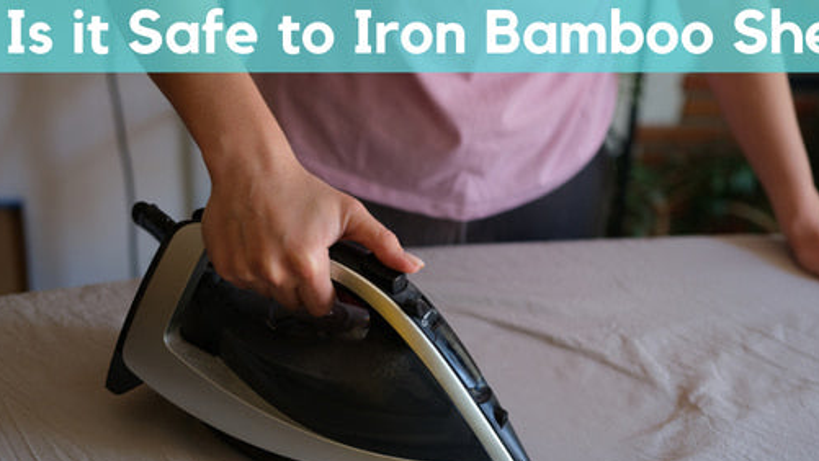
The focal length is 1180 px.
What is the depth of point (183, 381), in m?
0.738
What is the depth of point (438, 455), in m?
0.708
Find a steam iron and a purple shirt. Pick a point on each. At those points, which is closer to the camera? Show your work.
Steam iron: at (319, 376), depth: about 72.2 cm
Purple shirt: at (445, 133), depth: about 106.7 cm
Compare the depths: 72.2 < 106.7
Answer: steam iron
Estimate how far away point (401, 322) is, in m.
0.694
